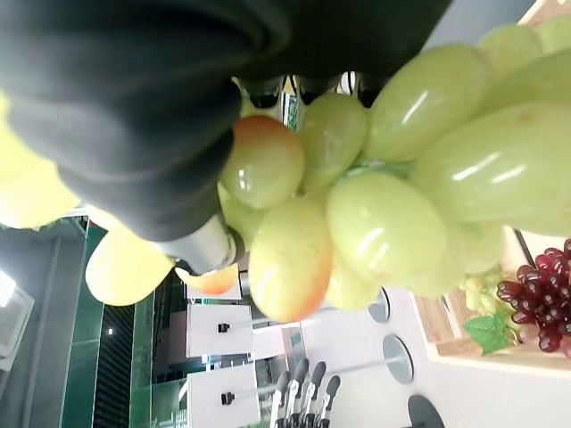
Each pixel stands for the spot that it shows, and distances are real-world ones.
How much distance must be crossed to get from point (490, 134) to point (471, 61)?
0.020 m

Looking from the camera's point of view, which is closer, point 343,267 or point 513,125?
point 513,125

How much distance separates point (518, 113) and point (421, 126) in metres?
0.020

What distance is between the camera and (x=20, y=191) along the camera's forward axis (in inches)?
3.47

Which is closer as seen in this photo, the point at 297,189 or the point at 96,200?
the point at 96,200

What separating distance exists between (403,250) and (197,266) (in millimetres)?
61

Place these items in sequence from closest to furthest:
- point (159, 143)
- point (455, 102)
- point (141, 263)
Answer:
point (159, 143), point (455, 102), point (141, 263)

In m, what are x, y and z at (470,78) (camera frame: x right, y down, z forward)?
(0.049, -0.037, 0.070)

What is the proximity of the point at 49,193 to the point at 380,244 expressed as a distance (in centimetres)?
10.4

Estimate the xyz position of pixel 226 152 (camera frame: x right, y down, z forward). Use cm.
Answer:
(-1.1, -1.8, 6.9)

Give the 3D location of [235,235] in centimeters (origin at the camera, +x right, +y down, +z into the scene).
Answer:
(-1.4, 0.3, 10.7)

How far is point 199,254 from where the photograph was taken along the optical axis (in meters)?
0.087

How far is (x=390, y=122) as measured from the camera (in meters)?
0.080

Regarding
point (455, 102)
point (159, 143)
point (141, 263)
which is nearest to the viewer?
point (159, 143)

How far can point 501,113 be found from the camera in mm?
68

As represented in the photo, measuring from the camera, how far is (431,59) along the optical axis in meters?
0.072

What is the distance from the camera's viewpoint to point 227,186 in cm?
9.0

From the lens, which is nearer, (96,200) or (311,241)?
(96,200)

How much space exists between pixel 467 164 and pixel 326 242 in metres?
0.041

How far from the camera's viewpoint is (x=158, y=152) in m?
0.052

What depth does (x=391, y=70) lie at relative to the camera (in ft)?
0.266

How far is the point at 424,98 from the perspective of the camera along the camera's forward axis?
2.88 inches
